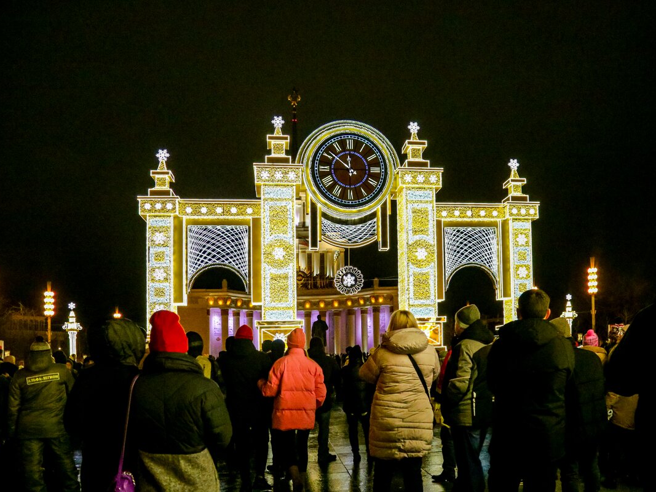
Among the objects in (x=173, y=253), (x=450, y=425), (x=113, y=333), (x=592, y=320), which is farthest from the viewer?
(x=592, y=320)

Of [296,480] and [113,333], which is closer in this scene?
[113,333]

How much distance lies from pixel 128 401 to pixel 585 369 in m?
3.56

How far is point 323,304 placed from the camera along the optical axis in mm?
42513

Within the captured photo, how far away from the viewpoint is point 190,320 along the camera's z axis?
4628cm

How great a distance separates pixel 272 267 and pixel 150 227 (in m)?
4.17

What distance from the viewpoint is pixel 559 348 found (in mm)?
4491

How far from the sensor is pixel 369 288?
138 ft

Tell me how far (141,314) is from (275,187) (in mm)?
33760

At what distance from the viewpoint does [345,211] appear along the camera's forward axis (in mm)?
22587

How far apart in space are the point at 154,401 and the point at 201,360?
5351mm

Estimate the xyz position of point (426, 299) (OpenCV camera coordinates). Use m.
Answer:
(3.33, 1.79, 22.16)

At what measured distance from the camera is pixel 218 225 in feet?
72.9

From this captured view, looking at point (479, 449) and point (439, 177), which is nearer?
point (479, 449)

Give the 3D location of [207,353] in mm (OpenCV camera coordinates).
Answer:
(-7771, 6920, 42711)

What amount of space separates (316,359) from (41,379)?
3707 millimetres

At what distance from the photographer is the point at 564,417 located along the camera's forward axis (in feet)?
14.8

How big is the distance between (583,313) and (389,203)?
105 feet

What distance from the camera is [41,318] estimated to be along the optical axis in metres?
62.4

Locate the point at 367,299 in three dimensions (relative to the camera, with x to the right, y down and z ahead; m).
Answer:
(2.45, 3.35, 41.09)

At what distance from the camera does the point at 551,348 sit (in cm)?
447

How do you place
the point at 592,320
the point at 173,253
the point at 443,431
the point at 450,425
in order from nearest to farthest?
the point at 450,425
the point at 443,431
the point at 173,253
the point at 592,320

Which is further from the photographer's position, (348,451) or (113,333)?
(348,451)
